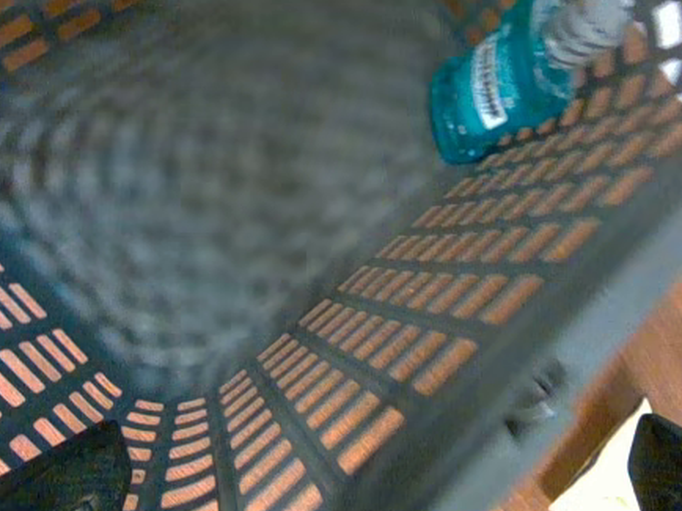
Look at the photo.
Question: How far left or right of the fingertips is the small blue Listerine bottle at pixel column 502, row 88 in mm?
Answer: 74 millimeters to the right

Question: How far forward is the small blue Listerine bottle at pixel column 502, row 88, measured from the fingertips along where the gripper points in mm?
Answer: 260 millimeters

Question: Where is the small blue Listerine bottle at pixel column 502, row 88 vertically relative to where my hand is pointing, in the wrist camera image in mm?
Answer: 31 millimeters up

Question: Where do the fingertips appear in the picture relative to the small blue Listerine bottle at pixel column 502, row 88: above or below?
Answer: below

